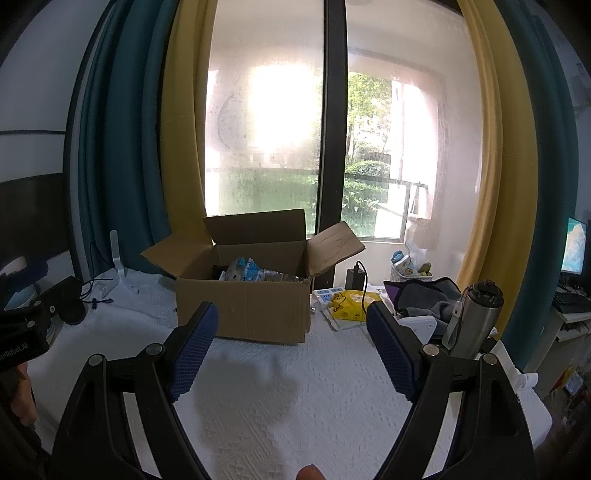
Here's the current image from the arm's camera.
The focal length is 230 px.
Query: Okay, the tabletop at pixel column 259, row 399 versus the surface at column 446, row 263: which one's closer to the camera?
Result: the tabletop at pixel column 259, row 399
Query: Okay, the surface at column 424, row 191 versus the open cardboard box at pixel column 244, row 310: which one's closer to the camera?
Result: the open cardboard box at pixel column 244, row 310
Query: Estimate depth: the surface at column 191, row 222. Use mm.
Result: 594 mm
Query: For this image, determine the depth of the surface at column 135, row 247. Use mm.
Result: 615 mm
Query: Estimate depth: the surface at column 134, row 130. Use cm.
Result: 47.9 cm
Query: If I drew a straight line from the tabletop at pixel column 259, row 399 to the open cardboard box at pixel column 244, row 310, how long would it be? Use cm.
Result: 16.2 cm
